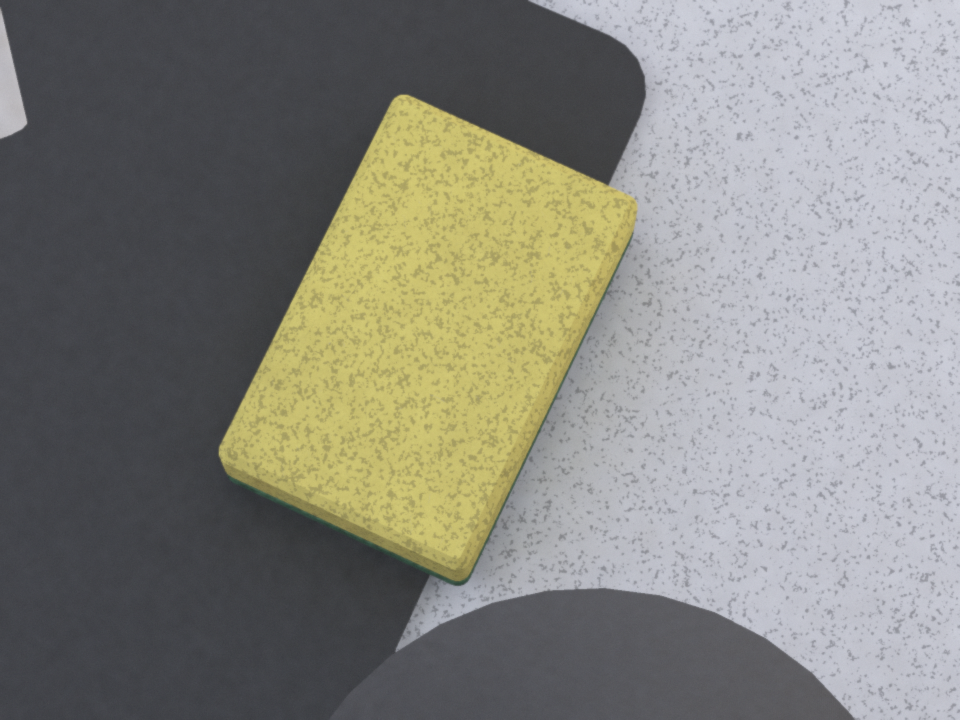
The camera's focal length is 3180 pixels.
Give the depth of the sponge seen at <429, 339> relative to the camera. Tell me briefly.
Roughly 65.0 centimetres.
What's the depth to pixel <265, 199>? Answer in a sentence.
The depth is 68.1 centimetres.
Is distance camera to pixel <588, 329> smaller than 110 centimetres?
yes
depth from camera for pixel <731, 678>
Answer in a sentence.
It's about 40.9 centimetres away.
